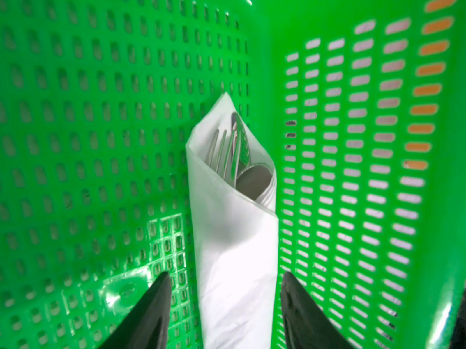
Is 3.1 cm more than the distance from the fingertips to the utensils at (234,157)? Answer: No
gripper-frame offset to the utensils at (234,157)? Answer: Right 0.6 cm, up 4.2 cm, forward 4.8 cm
